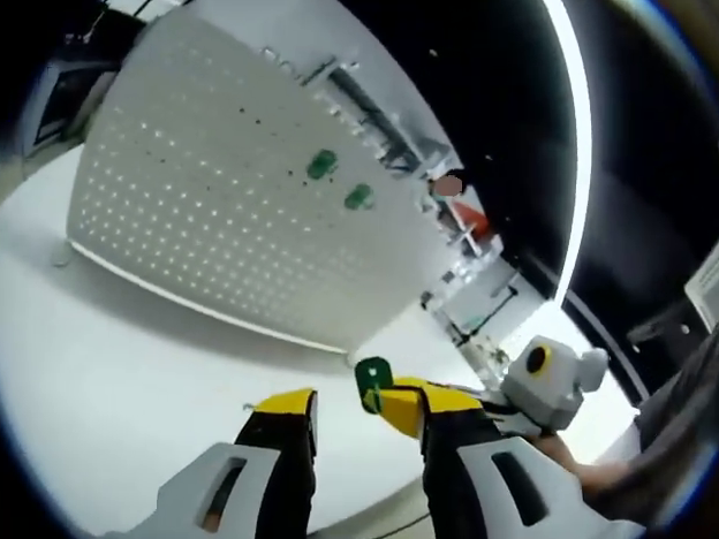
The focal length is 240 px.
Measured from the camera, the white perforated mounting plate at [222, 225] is 297 millimetres away.
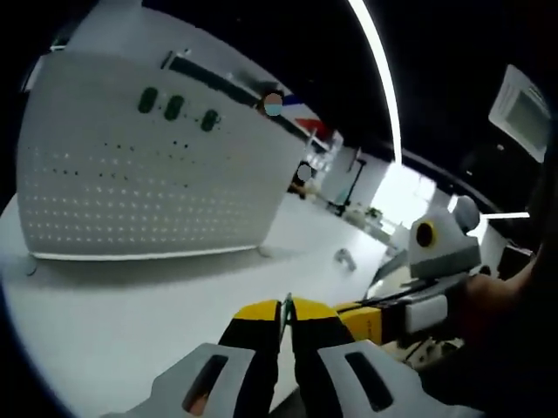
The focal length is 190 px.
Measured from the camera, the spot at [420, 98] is 1988 millimetres away.
